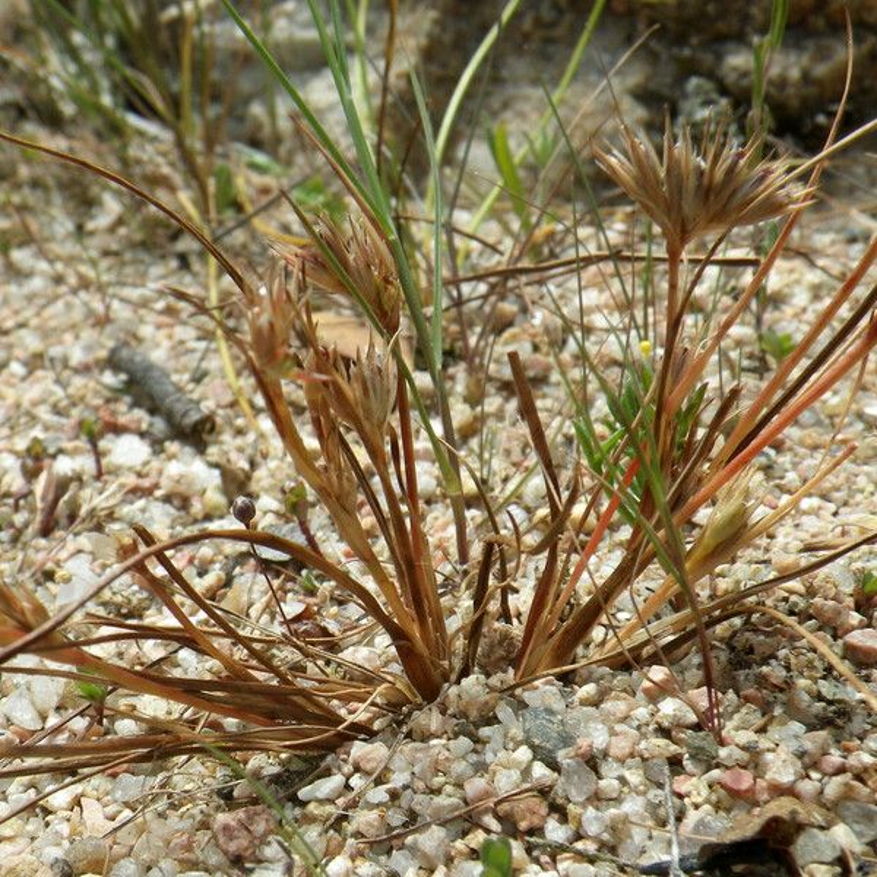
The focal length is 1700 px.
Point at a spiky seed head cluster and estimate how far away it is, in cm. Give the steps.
Position in the image: (700, 181)
Edges: (598, 164), (804, 196)
Apparent size = sqrt((804 - 598)^2 + (196 - 164)^2) = 208 px
True size: about 1.2 cm
Depth = focal length * true size / apparent size = 1700 * 1.2 / 208 = 9.8 cm
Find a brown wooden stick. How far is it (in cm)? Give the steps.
Position in the image: (161, 392)
Edges: (113, 348), (208, 434)
Apparent size = sqrt((208 - 113)^2 + (434 - 348)^2) = 128 px
True size: about 1.1 cm
Depth = focal length * true size / apparent size = 1700 * 1.1 / 128 = 14.6 cm
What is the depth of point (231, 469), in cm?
13.9
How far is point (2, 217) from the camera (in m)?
0.18
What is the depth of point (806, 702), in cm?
10.7
